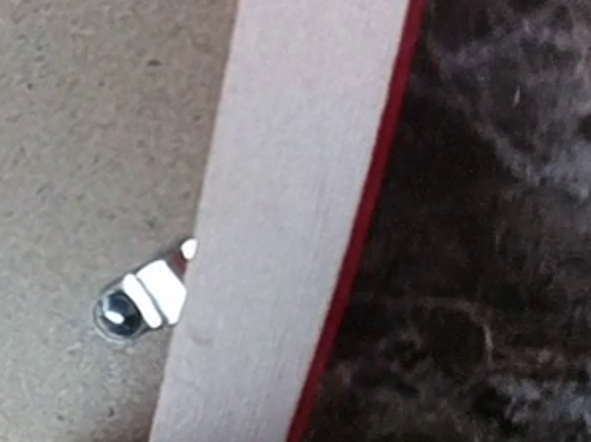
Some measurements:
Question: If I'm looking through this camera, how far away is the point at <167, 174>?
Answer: 0.085 m

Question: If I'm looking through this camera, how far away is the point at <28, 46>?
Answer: 0.084 m

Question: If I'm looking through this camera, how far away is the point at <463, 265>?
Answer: 0.084 m

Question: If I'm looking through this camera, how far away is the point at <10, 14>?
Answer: 0.083 m

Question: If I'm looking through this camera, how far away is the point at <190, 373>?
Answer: 0.081 m

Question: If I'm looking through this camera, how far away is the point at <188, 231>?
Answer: 0.086 m

